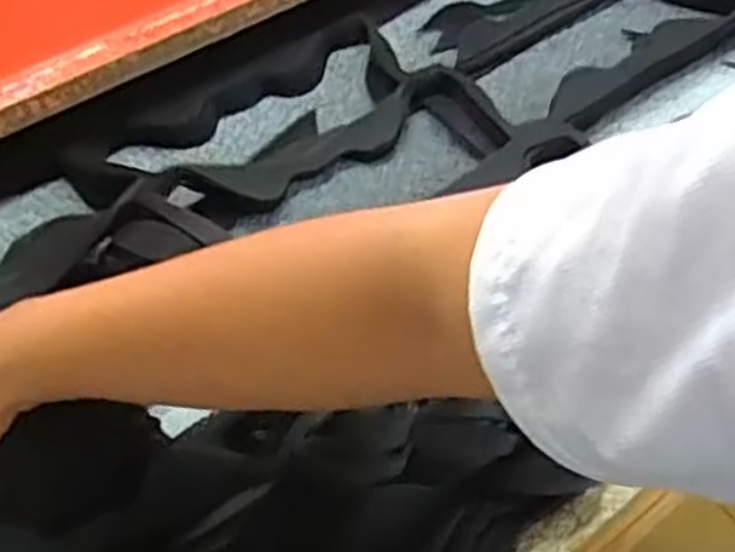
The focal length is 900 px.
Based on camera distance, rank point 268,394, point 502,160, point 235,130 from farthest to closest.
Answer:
point 235,130 → point 502,160 → point 268,394

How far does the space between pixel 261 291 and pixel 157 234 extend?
0.867ft

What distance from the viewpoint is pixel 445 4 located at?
0.915m

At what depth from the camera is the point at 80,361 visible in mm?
426

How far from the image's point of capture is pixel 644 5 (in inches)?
33.83

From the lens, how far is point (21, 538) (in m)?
0.533

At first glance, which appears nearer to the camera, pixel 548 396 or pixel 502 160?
pixel 548 396

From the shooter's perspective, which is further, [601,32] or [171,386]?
[601,32]

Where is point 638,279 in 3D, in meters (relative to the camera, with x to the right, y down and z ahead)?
(0.082, 0.001, 0.263)

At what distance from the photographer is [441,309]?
0.383 metres

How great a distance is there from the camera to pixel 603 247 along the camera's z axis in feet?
0.904

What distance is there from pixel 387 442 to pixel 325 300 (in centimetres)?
13.7

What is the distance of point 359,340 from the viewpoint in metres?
0.398

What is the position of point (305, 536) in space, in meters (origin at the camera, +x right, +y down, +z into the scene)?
(-0.033, 0.144, 0.501)

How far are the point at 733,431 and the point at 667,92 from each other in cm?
59.2

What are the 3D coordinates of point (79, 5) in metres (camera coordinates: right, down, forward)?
(-0.226, -0.215, 0.741)

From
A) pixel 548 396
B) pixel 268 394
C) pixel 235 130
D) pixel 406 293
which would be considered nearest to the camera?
pixel 548 396

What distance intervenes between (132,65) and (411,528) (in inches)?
18.62

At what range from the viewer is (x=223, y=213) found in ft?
2.366

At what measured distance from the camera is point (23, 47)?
0.734 metres

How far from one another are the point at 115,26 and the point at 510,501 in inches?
20.35

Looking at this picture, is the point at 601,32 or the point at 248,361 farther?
the point at 601,32

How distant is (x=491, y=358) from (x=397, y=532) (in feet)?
0.648
